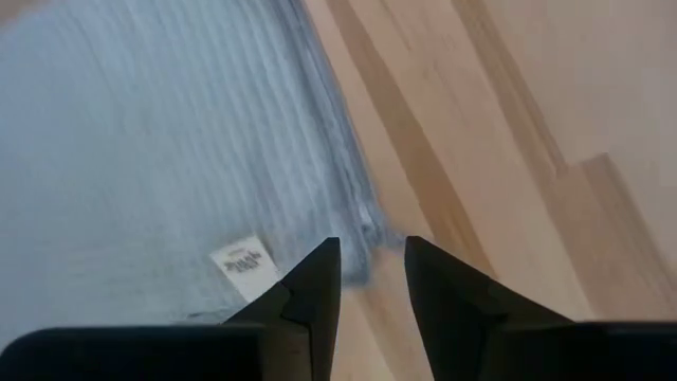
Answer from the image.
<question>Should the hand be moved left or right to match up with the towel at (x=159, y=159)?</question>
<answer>Left</answer>
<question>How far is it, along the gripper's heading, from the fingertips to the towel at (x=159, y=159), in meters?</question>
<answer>About 0.078 meters</answer>
